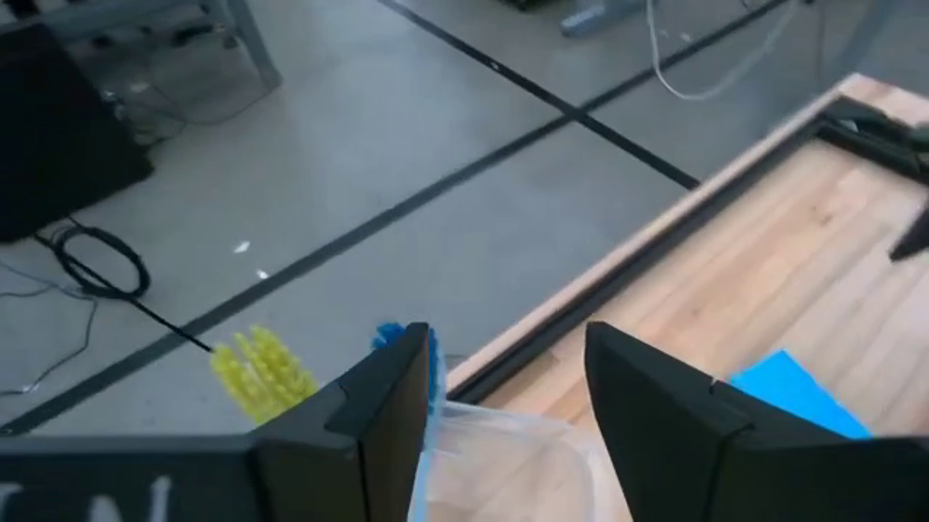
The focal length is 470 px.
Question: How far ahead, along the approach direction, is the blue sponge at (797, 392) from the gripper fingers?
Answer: 0.240m.

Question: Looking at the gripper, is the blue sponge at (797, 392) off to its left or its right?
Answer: Right.

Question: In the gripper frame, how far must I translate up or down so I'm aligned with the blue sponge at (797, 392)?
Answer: Down: 0.181m.

